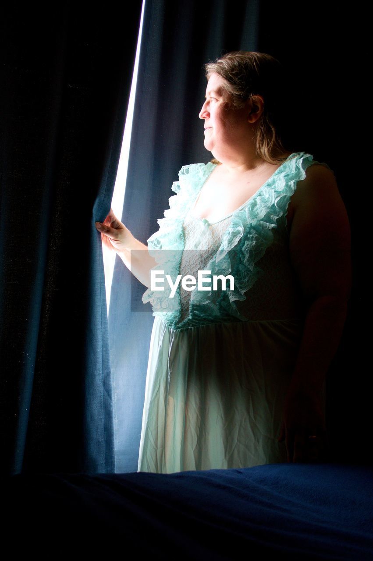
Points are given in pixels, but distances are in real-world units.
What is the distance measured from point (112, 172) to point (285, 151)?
398 mm

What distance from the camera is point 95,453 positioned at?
3.13ft

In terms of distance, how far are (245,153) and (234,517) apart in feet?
2.54

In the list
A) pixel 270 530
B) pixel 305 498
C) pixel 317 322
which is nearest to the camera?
pixel 270 530

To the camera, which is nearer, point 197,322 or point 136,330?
point 197,322

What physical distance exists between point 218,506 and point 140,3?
1013 mm

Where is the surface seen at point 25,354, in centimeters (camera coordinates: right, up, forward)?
(-33, -15, 94)

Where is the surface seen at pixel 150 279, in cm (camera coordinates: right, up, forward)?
(-9, 0, 110)

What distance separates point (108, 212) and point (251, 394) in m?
0.51

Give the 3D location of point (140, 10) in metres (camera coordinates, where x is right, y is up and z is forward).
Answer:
(-0.10, 0.61, 1.02)

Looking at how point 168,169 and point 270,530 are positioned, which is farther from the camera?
point 168,169

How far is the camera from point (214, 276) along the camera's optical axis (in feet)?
2.96

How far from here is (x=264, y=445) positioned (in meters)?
0.87

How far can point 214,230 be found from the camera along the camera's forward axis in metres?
0.96

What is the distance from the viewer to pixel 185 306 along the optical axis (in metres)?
0.97

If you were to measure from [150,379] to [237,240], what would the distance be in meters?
0.38

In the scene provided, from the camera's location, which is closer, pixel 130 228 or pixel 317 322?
pixel 317 322

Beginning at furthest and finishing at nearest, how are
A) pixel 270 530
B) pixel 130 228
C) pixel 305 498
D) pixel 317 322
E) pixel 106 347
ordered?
pixel 130 228 > pixel 106 347 > pixel 317 322 > pixel 305 498 > pixel 270 530

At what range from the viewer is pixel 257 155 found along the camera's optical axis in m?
1.04

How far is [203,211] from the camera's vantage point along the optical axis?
3.46 ft

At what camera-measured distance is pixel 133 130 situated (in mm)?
1211

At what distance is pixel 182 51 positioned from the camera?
50.3 inches

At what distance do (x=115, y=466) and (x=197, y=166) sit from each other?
2.54ft
